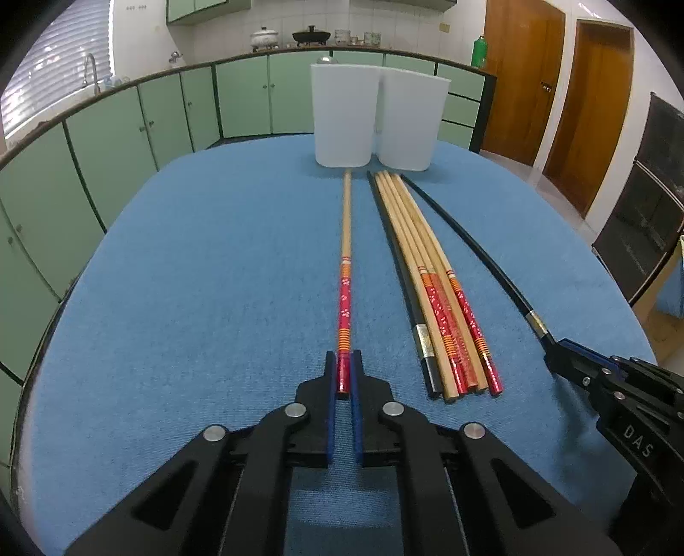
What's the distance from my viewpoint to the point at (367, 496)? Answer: ~8.6 centimeters
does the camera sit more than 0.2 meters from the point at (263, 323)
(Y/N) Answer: N
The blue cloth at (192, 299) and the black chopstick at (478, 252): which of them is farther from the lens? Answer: the black chopstick
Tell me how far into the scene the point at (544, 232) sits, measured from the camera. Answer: ~22.9 centimeters
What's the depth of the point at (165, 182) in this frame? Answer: ~26.5 centimeters
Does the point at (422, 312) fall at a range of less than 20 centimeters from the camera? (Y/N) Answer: Y
